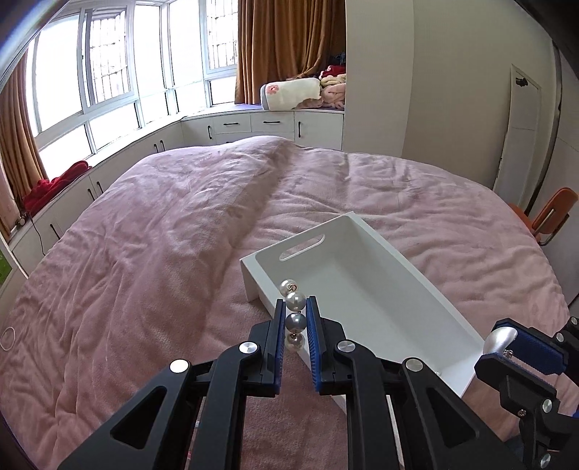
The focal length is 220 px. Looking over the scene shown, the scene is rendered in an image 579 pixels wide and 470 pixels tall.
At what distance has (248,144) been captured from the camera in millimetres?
715

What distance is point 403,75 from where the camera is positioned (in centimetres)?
84.0

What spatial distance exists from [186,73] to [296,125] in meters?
1.748

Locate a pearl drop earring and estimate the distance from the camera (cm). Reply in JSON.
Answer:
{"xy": [295, 307], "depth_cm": 11.8}

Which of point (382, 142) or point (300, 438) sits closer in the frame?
point (300, 438)

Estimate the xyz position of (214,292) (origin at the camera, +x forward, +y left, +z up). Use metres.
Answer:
(0.342, 0.127, -0.070)

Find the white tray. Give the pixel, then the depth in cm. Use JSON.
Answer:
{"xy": [362, 275], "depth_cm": 34.9}

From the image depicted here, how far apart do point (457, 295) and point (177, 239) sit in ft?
1.815

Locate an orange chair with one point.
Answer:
[550, 213]

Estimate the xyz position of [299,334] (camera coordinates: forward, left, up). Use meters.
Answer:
(0.114, -0.004, -0.046)

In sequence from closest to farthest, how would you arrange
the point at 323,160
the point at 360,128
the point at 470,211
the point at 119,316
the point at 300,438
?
1. the point at 300,438
2. the point at 119,316
3. the point at 470,211
4. the point at 323,160
5. the point at 360,128

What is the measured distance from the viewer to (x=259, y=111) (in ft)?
4.884

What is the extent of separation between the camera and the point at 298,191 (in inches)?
21.46

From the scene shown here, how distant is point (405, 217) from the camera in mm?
500

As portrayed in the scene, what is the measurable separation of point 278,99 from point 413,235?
145.3cm

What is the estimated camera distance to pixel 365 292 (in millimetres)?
349

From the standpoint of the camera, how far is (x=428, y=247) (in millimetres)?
424

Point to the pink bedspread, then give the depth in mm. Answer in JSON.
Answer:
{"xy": [163, 235], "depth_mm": 421}

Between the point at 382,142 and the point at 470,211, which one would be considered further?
the point at 382,142

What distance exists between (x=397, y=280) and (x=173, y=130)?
6.876 feet

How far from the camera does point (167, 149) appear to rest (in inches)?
62.09
